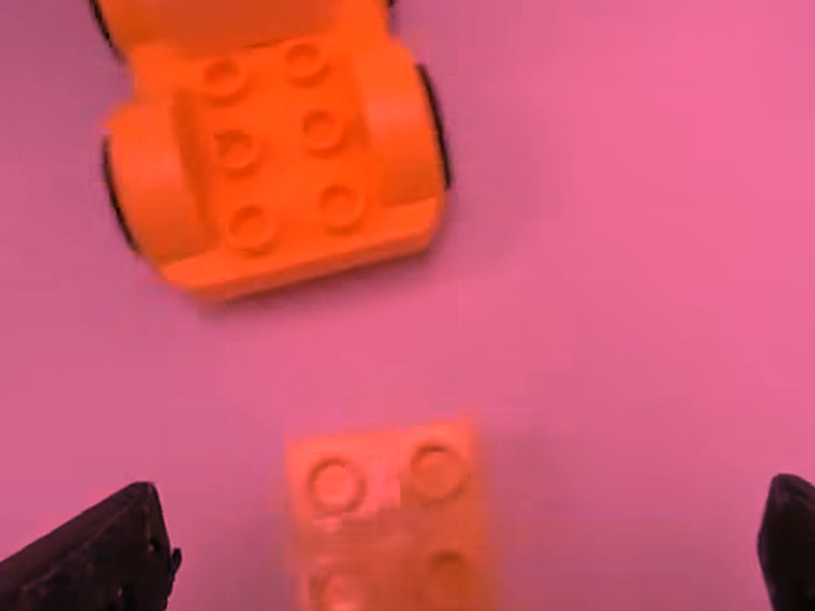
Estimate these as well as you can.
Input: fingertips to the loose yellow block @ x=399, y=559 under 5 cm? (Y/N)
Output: Y
